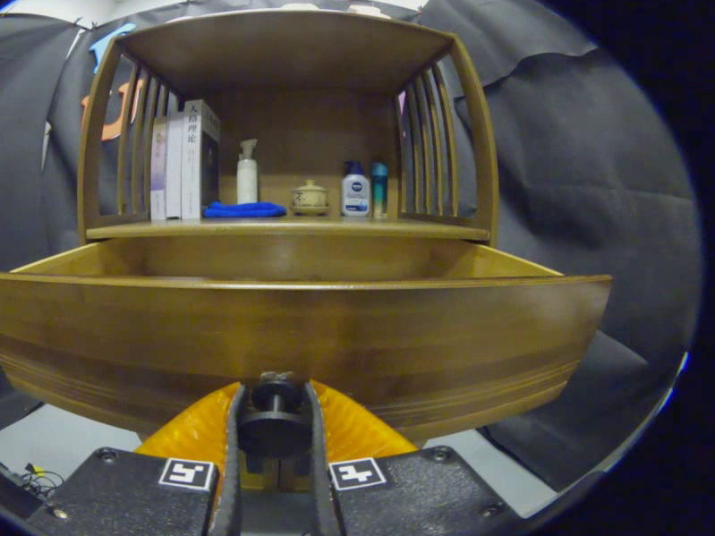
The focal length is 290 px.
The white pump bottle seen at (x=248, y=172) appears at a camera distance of 55.7 cm.
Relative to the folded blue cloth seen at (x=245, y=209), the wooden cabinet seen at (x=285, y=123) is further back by 10.3 cm.
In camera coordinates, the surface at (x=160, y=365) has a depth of 13.1 cm.
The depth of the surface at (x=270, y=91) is 56.4 cm.
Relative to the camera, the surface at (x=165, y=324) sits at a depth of 12.9 cm.
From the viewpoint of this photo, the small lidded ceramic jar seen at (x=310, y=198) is 58.1 cm away.
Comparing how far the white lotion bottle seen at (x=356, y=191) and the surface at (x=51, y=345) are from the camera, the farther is the white lotion bottle seen at (x=356, y=191).
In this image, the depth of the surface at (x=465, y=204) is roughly 102.8 cm.
